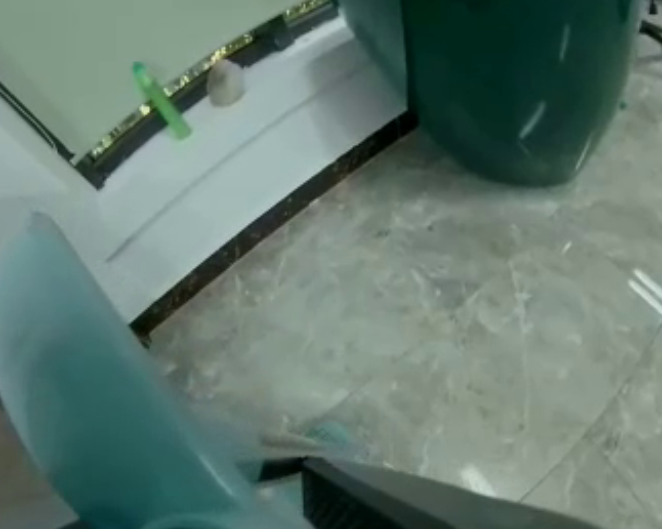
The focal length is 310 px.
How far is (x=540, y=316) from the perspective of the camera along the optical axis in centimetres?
70.9

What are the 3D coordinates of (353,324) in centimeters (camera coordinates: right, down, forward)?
(6.2, 15.7, 81.7)

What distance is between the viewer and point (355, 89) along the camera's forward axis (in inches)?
39.36

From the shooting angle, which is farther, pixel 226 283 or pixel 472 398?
pixel 226 283

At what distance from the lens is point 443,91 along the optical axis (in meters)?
0.69

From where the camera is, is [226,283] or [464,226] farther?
[226,283]

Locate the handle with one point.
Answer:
[85, 396]

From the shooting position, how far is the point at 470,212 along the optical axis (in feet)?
3.10

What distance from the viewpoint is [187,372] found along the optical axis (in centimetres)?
85.1

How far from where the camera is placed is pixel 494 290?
2.558 ft

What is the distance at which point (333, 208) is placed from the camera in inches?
43.66

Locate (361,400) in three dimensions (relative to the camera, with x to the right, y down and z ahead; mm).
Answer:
(81, 314, 690)

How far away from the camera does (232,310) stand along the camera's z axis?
3.134 feet

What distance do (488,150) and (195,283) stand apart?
99.7 centimetres

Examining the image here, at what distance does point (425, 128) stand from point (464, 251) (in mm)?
378

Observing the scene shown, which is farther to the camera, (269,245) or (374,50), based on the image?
(269,245)

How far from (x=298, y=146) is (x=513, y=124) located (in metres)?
0.61

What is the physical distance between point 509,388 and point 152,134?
49.26 inches
